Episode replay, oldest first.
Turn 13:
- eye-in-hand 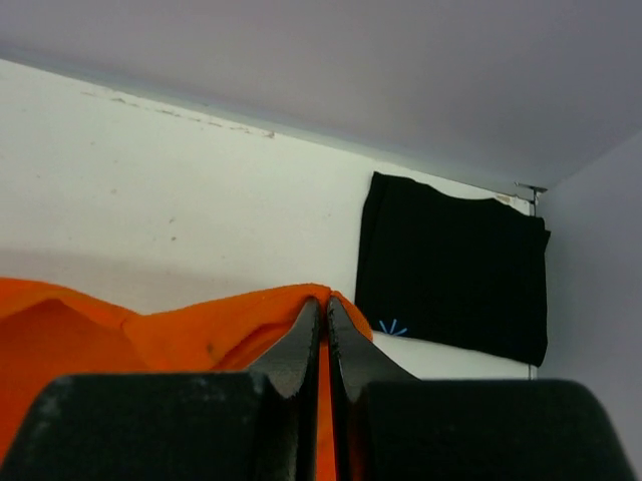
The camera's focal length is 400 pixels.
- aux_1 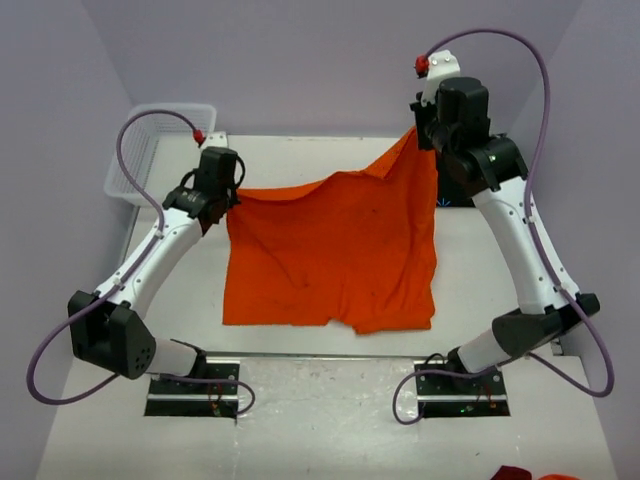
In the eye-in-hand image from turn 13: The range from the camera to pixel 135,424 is 3.1 cm.
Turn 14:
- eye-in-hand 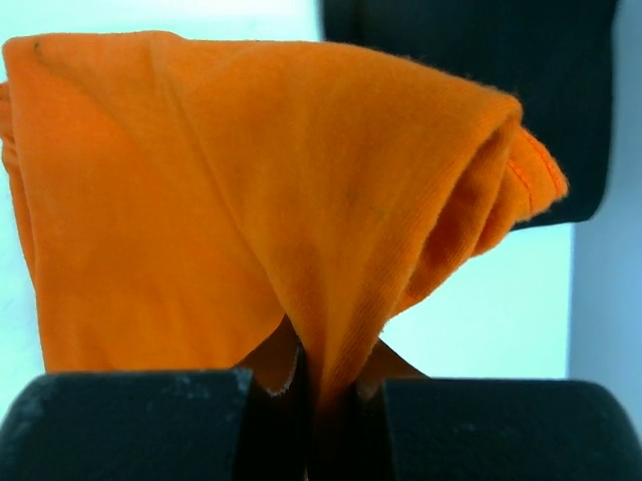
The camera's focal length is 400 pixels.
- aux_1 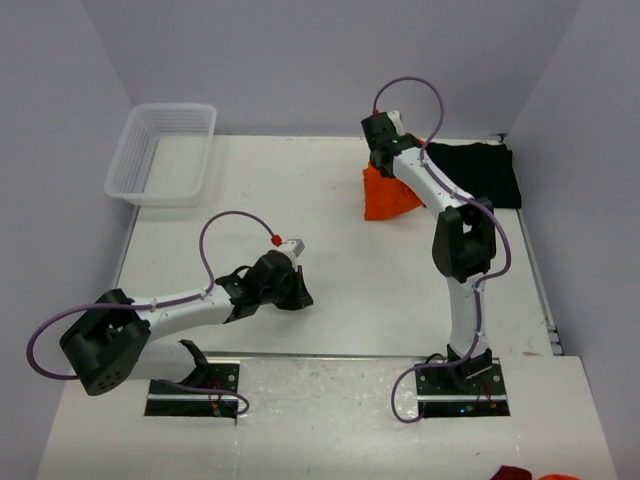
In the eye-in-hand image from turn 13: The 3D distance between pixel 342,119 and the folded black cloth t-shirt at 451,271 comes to 28.0 cm.
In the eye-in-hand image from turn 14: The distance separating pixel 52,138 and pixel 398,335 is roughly 26.2 cm.
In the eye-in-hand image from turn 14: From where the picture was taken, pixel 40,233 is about 18.0 cm away.
